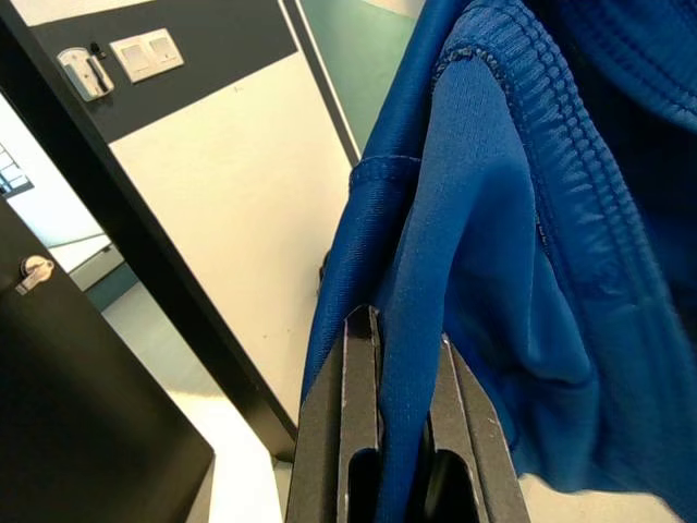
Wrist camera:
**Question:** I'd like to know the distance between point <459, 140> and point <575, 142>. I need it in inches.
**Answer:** roughly 1.2 inches

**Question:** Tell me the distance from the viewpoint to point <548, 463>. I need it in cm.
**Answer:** roughly 11.7 centimetres

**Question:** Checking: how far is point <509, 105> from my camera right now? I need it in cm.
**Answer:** roughly 9.6 centimetres

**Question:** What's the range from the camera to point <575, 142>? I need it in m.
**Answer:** roughly 0.098 metres

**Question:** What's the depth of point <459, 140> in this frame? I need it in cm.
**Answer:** roughly 8.6 centimetres

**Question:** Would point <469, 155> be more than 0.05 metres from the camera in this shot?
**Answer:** yes

